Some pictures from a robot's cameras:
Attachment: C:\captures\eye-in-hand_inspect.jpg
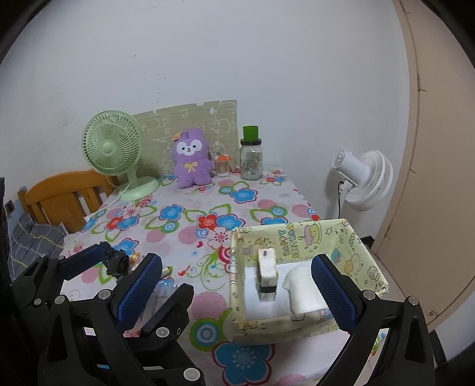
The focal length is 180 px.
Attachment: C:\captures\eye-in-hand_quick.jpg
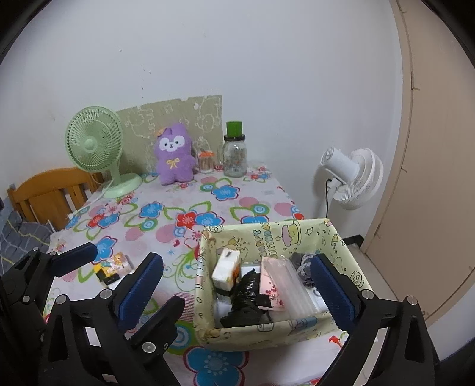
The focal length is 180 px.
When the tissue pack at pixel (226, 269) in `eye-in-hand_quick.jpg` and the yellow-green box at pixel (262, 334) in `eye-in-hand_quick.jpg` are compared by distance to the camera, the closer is the yellow-green box.
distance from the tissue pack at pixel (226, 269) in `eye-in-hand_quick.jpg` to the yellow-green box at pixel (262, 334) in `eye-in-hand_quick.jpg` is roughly 10 centimeters
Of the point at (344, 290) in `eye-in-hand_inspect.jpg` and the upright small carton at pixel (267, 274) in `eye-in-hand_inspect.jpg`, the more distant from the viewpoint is the upright small carton at pixel (267, 274) in `eye-in-hand_inspect.jpg`.
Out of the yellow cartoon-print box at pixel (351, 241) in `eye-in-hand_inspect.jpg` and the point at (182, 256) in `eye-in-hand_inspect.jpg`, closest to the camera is the yellow cartoon-print box at pixel (351, 241) in `eye-in-hand_inspect.jpg`.
